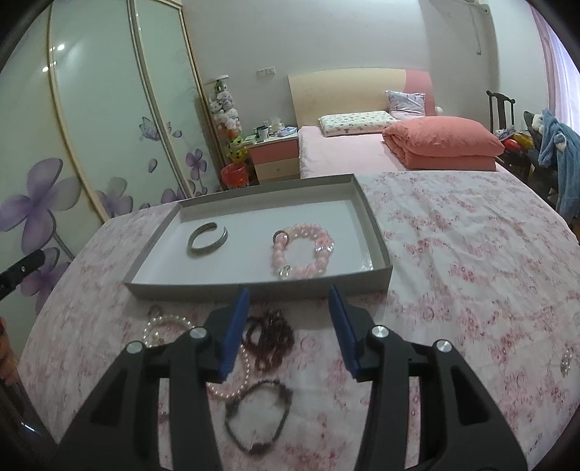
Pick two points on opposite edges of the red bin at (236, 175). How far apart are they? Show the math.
Physical span ≈ 25.7 cm
Opposite edges: (221, 177), (248, 173)
Apparent span = √((248 − 221)² + (177 − 173)²) = 27 px
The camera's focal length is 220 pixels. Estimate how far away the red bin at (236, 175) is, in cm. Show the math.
Depth = focal length × physical span / apparent span = 220 × 25.7 / 27 = 209.4 cm
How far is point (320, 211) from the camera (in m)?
0.332
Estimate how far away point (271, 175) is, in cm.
206.5
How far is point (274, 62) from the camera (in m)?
1.660
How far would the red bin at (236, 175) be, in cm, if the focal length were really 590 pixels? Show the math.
Depth = focal length × physical span / apparent span = 590 × 25.7 / 27 = 561.6 cm
